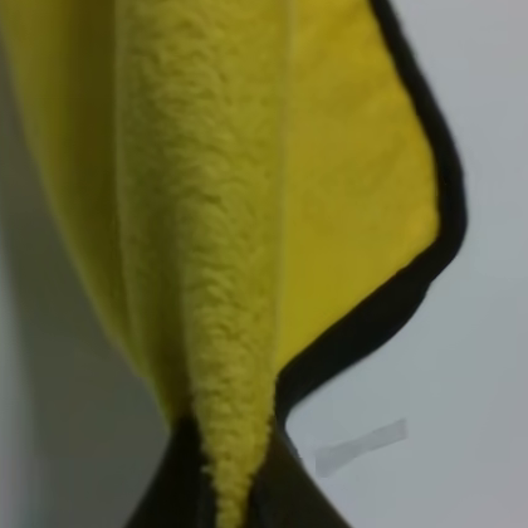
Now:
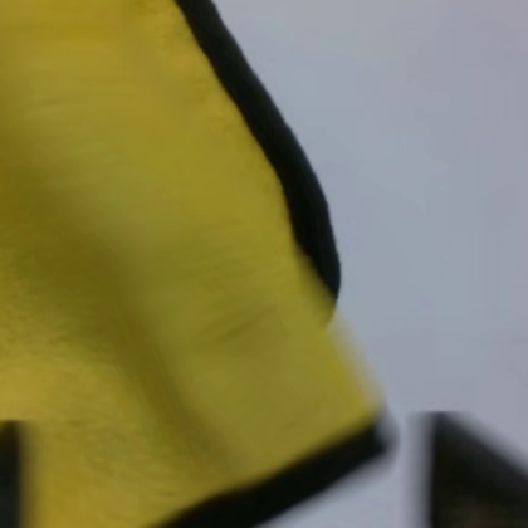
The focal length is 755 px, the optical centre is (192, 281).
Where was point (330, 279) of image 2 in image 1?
[460, 229]
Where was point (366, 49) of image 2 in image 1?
[505, 68]
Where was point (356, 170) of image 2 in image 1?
[488, 154]
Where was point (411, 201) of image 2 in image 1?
[527, 181]
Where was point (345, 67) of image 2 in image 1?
[488, 80]
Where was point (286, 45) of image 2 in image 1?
[446, 63]
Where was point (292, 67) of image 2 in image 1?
[449, 78]
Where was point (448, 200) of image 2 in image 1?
out of view
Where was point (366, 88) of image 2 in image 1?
[502, 96]
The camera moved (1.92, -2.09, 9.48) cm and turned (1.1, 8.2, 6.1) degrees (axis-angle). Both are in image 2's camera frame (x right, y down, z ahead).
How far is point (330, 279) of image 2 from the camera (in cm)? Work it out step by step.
In image 1: (460, 229)
Lens distortion: small
Corrected for the turn = (460, 229) rotated by (-1.1, -8.2, -6.1) degrees = (337, 224)
Disparity in y = 224 - 279 = -55 px
Pixels from centre = 224 - 281 = -57 px
Depth = (focal length * move down - pixels from centre * move ahead) / disparity = (755 * (-2.09) - (-57) * 9.48) / (-55) = (-1577.95 - (-540.36)) / (-55) = -1037.59 / (-55) = 18.9 cm
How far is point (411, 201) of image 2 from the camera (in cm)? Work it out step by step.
In image 1: (527, 181)
Lens distortion: small
Corrected for the turn = (527, 181) rotated by (-1.1, -8.2, -6.1) degrees = (393, 173)
Disparity in y = 173 - 201 = -28 px
Pixels from centre = 173 - 281 = -108 px
Depth = (focal length * move down - pixels from centre * move ahead) / disparity = (755 * (-2.09) - (-108) * 9.48) / (-28) = (-1577.95 - (-1023.84)) / (-28) = -554.11 / (-28) = 19.8 cm
